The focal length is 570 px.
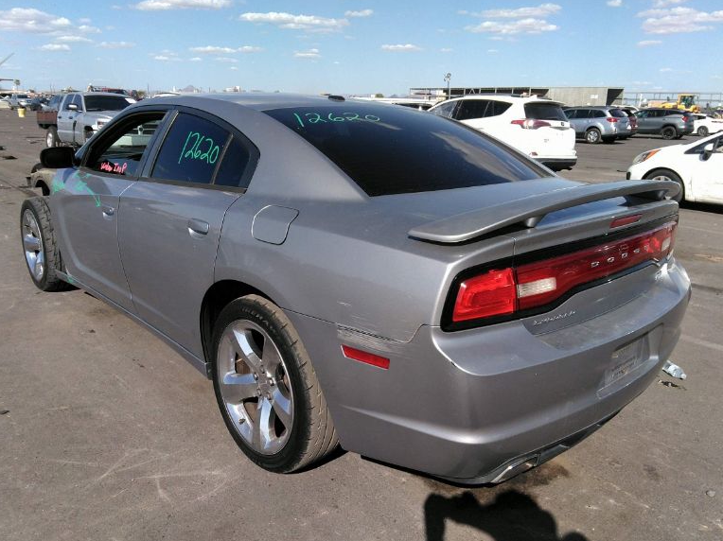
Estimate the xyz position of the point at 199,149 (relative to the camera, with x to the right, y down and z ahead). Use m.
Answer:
(-0.84, -0.63, 3.00)

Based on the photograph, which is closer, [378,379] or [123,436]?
[378,379]

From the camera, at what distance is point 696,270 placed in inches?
234

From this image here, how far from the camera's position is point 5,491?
8.03 feet

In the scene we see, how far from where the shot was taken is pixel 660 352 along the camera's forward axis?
249 cm

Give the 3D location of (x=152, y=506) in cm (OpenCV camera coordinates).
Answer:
(-86, 97, 236)

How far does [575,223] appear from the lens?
2.04 metres

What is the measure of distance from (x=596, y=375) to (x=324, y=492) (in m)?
1.23

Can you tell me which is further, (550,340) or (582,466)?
(582,466)

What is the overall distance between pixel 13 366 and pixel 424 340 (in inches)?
117

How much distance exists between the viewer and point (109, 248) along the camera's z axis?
11.7 ft

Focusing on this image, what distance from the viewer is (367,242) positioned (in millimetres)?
2035

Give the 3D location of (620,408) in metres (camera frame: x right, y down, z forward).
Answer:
(1.06, 0.56, 2.34)

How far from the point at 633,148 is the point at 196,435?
24725 millimetres

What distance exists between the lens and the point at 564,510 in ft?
7.72

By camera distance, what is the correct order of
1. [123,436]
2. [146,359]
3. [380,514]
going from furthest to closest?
[146,359] > [123,436] > [380,514]

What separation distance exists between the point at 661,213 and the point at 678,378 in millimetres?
1534

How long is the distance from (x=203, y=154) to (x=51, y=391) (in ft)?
5.42

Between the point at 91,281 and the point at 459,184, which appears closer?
the point at 459,184

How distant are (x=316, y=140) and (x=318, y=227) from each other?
2.02 feet

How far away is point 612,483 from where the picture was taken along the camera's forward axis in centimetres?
252

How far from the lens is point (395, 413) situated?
200cm

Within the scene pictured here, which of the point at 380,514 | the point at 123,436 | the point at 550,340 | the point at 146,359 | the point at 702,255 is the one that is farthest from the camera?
the point at 702,255
